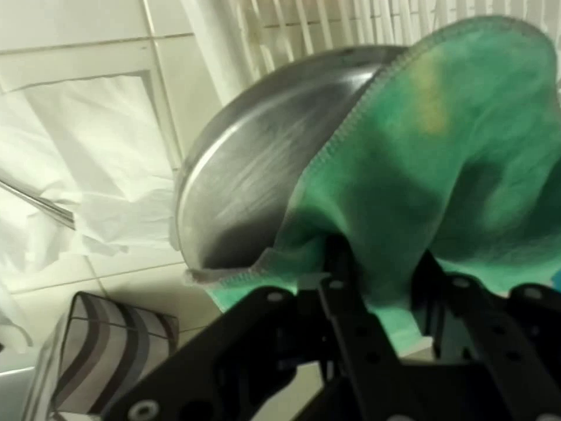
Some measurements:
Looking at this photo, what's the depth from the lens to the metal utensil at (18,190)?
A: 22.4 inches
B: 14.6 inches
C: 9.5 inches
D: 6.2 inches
B
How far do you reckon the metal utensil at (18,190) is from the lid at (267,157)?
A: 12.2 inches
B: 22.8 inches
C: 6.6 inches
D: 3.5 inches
A
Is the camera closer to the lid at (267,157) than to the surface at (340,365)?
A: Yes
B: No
B
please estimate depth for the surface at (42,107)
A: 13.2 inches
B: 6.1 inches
A
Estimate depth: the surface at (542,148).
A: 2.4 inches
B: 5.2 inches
B
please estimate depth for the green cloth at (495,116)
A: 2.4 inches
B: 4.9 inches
B
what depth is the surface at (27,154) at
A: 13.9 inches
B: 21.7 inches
A
